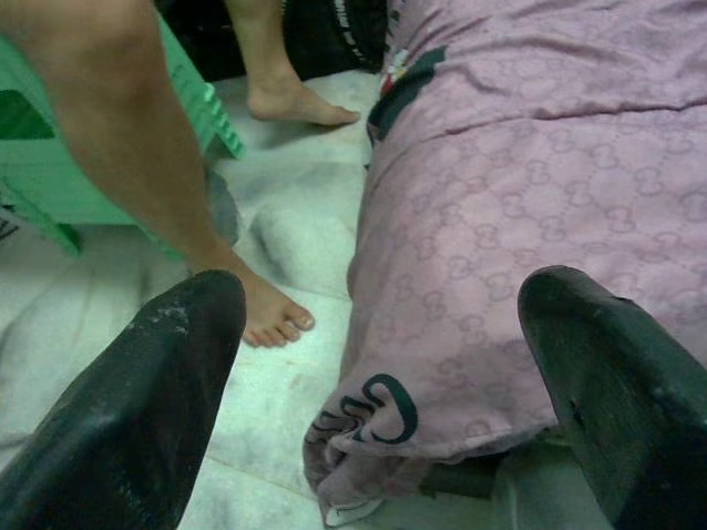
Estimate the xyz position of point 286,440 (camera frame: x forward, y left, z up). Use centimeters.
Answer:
(64.1, 9.6, -24.9)

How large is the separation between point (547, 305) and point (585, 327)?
1.5 centimetres

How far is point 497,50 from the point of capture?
342 millimetres

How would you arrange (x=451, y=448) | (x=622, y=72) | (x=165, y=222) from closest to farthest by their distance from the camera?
(x=451, y=448) < (x=622, y=72) < (x=165, y=222)

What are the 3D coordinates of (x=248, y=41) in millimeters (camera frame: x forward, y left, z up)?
(738, 172, 366)

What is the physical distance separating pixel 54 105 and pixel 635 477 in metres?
0.518

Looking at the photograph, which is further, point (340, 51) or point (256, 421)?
point (340, 51)

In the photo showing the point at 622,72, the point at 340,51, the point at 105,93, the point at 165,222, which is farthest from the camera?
the point at 340,51

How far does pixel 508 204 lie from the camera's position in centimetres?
24.2

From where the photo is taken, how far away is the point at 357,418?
28.0cm

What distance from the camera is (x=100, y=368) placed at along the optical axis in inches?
2.42

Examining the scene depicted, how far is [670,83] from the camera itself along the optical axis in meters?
0.276

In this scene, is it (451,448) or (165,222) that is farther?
(165,222)

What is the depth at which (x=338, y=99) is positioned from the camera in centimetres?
103.3

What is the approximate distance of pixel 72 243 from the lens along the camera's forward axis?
906 mm

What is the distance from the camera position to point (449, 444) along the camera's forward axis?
0.728 feet

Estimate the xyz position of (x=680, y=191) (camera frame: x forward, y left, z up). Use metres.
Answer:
(0.220, -0.161, 0.036)

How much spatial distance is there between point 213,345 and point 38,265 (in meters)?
1.044

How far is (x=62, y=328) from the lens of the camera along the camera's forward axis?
823 mm

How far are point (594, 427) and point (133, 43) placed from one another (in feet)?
1.504

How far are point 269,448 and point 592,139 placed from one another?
0.568 metres

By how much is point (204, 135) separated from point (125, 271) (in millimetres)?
302

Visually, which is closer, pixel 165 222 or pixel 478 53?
pixel 478 53
